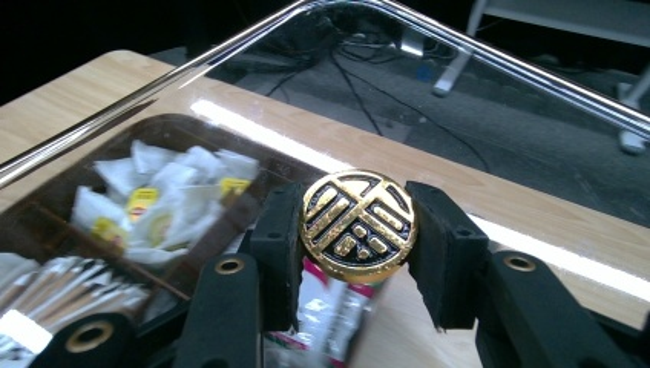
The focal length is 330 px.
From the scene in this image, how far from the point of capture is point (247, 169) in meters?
0.288

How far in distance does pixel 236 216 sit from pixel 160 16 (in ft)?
4.781

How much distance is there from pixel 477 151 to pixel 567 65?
3.052 feet

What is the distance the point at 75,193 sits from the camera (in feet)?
0.855

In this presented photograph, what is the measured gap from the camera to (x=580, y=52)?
5.480 ft

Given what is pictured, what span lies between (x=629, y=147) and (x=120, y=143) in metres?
1.701

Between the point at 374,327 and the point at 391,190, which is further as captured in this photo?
the point at 374,327

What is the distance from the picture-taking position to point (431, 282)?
80mm

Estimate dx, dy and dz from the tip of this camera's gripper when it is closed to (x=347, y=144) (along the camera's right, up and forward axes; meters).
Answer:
(0.017, 0.050, 0.261)

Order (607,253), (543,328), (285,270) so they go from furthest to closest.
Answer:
(607,253)
(285,270)
(543,328)

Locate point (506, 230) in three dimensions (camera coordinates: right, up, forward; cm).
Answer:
(16.7, -4.3, 30.4)

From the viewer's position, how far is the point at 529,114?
1.463 metres

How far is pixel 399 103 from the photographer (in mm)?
1490

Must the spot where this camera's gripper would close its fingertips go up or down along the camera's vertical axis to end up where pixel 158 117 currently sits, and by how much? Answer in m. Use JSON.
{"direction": "up", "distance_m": 0.067}

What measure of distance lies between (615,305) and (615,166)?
1337mm

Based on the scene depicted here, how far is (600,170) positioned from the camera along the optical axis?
1240 mm

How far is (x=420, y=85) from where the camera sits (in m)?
1.590

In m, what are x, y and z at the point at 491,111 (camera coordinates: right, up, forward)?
(0.739, 0.322, 1.469)

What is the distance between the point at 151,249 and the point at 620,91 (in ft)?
6.602

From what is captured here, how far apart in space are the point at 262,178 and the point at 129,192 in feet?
0.349

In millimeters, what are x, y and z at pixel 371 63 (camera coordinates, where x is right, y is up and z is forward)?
(243, 618, 1712)

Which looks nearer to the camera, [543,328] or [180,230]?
[543,328]

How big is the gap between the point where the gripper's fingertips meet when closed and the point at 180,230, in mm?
176

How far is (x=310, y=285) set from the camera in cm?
21.7

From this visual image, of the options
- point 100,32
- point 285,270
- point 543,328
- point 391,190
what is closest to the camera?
point 543,328

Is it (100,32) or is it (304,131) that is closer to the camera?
(304,131)

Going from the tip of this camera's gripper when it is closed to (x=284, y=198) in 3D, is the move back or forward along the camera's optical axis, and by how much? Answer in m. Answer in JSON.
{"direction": "back", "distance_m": 0.021}
